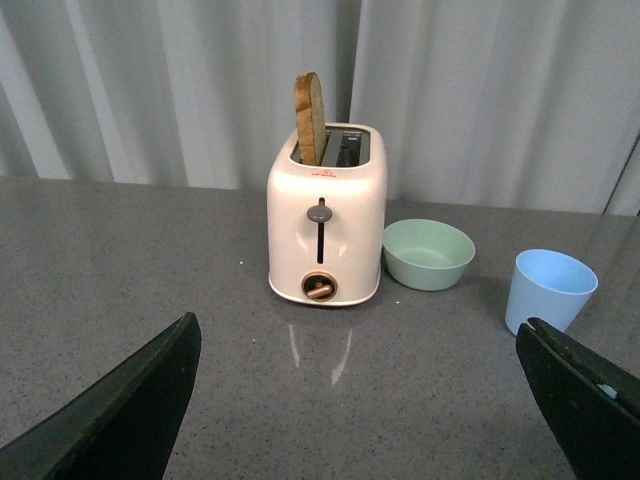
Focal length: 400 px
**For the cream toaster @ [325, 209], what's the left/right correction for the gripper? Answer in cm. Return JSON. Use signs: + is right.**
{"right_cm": -0.3}

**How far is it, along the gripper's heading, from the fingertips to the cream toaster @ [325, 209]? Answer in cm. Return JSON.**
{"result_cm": 26.5}

